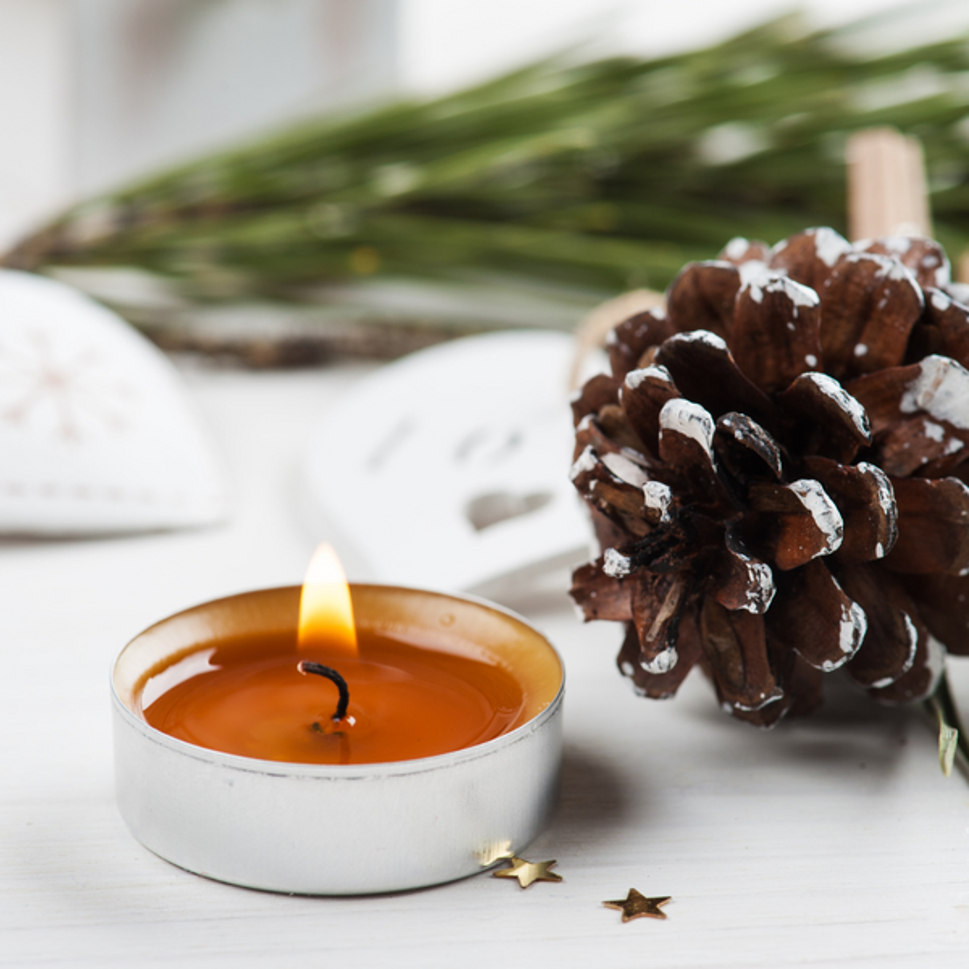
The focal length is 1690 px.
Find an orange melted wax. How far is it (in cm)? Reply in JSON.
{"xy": [304, 704], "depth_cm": 15.7}
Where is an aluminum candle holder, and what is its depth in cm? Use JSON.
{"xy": [341, 798], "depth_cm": 14.1}
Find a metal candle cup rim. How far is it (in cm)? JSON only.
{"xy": [336, 767], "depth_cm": 14.1}
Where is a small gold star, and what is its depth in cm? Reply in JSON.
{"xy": [638, 906], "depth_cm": 14.4}
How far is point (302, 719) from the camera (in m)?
0.15
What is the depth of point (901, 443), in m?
0.16
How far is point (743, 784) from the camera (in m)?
0.16
